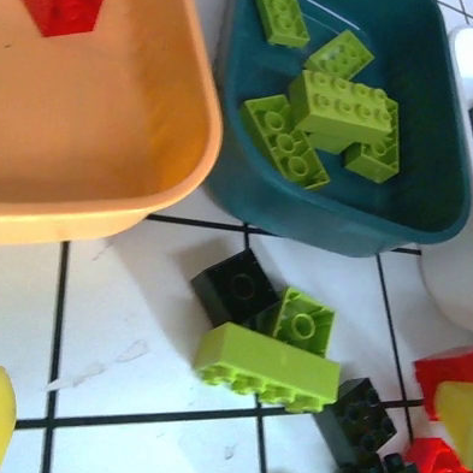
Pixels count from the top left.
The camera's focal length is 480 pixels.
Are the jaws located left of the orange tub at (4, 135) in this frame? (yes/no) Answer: no
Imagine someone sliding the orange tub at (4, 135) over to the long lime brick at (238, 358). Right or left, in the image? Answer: right
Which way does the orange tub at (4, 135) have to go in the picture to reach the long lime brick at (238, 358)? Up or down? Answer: down
